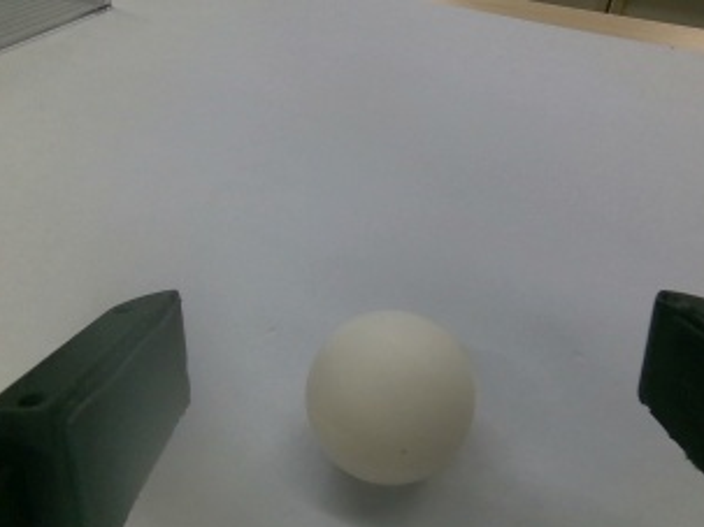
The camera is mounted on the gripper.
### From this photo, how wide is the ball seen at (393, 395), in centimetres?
Looks like 3.9 cm.

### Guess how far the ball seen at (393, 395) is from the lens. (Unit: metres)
0.107 m from the camera.

